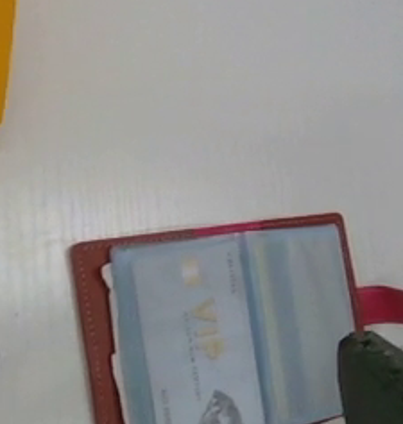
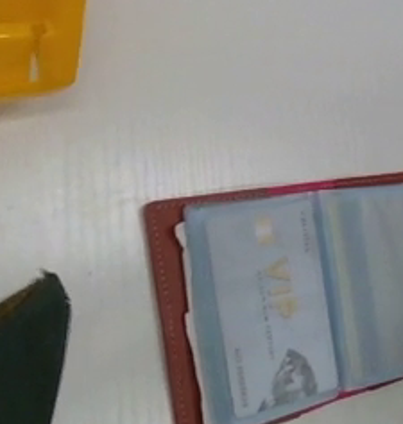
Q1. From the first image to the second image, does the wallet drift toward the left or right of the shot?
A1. right

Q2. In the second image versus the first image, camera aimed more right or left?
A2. left

